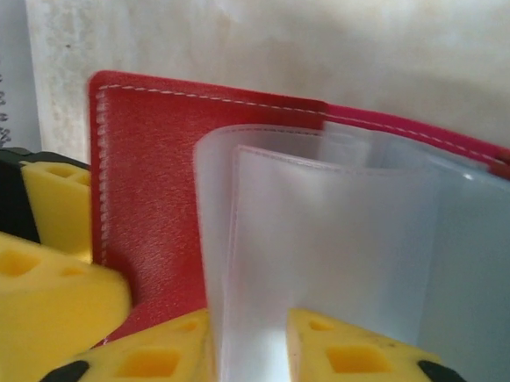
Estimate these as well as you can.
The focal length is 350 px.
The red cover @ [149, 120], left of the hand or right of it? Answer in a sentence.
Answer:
For alignment with the red cover @ [149, 120], the direction of travel is left.
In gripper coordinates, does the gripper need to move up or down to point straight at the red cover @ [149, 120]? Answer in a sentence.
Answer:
To aim directly at the red cover @ [149, 120], the end effector must shift, in its own frame, up.
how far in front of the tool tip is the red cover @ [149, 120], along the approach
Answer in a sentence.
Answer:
Ignoring sideways offset, the red cover @ [149, 120] is ahead of the fingertips along the approach axis by 3.4 centimeters.
